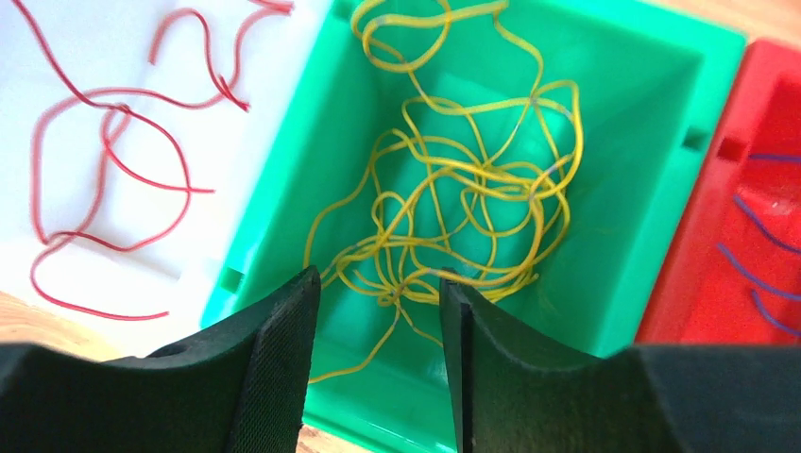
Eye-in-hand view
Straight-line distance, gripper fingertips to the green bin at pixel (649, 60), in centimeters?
~11.4 cm
